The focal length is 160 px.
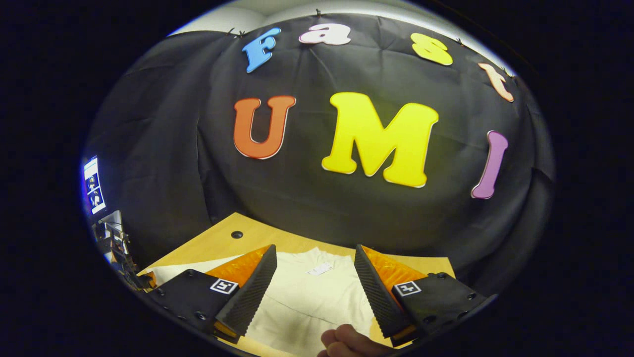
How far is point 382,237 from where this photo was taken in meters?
0.62

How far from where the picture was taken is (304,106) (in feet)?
1.85

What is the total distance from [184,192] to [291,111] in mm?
756

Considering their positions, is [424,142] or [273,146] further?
[273,146]

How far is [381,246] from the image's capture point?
633mm

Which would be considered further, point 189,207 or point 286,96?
point 189,207

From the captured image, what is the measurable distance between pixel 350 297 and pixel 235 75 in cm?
126.0

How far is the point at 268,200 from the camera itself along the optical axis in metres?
0.73

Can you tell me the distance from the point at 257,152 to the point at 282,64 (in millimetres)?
513

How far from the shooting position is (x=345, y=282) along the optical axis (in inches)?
17.49

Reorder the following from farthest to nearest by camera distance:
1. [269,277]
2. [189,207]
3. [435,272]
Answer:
[189,207], [435,272], [269,277]

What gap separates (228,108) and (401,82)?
837mm

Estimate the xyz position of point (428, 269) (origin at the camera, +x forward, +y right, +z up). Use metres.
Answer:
(0.481, 0.496, -0.443)

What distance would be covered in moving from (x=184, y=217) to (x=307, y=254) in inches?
28.34

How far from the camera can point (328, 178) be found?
0.61 meters

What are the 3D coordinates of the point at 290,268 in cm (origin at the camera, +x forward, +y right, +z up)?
(49.0, -9.8, -35.3)

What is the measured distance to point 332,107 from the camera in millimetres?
533

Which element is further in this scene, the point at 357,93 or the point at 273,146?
the point at 273,146

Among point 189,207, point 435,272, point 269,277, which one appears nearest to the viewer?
point 269,277

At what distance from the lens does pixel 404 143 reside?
49.2 centimetres

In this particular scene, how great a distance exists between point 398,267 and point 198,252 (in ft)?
2.41

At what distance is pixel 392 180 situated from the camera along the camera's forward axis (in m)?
0.54

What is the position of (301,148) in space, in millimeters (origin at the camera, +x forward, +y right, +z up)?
(611, -64, 154)
